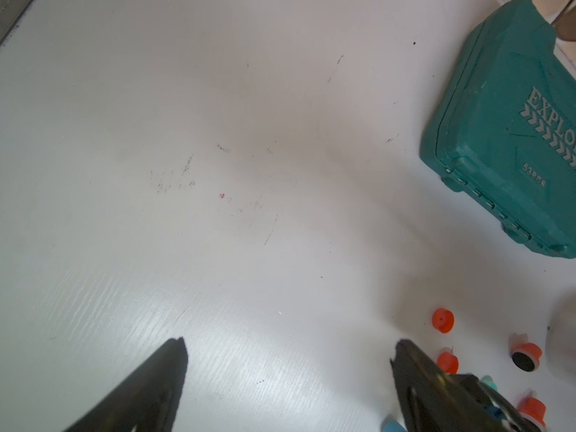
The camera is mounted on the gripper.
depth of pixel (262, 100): 23.5 cm.
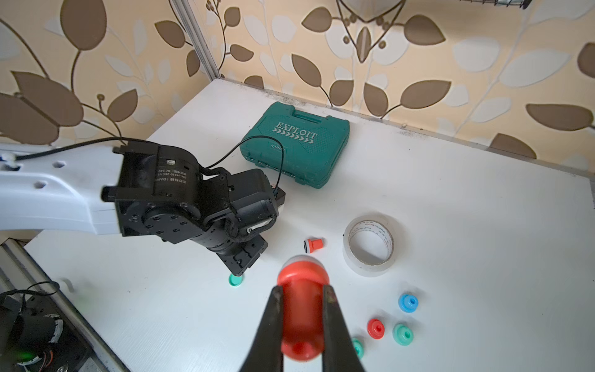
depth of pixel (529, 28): 36.7 cm.
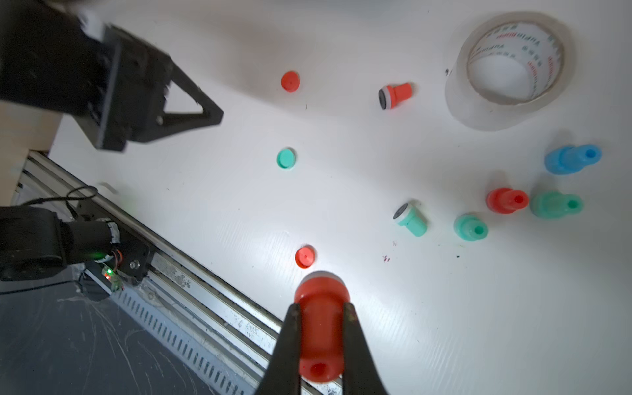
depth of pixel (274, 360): 6.4 cm.
